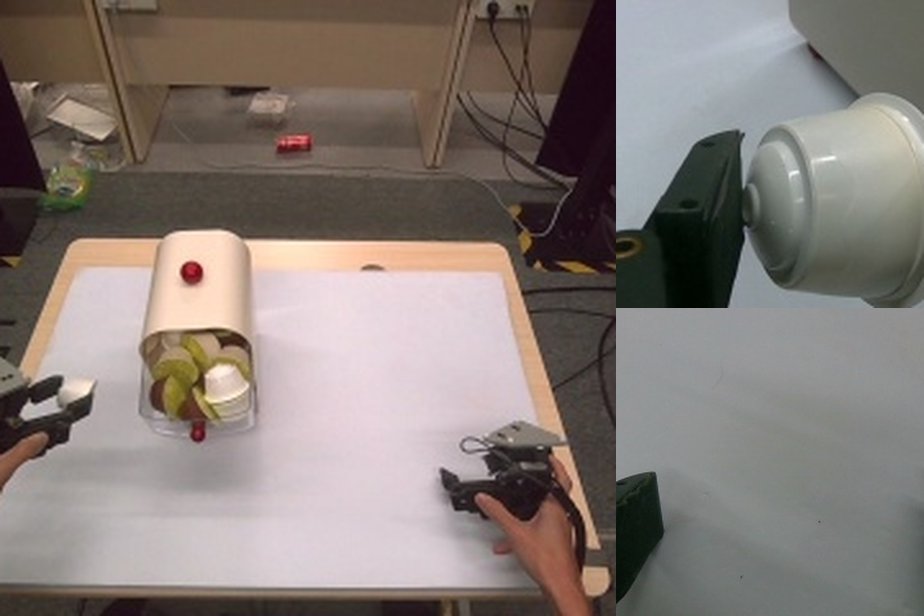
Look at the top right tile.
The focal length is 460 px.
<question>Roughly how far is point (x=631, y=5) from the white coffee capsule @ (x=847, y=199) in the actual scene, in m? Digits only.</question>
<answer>0.333</answer>
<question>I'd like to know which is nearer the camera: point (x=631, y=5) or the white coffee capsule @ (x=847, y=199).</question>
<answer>white coffee capsule @ (x=847, y=199)</answer>
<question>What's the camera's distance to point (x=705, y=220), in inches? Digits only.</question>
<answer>2.9</answer>
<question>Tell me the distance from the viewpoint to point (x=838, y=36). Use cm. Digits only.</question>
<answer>25.1</answer>
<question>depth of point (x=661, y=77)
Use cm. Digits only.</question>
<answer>31.4</answer>
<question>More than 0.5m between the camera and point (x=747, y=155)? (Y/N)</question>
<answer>N</answer>
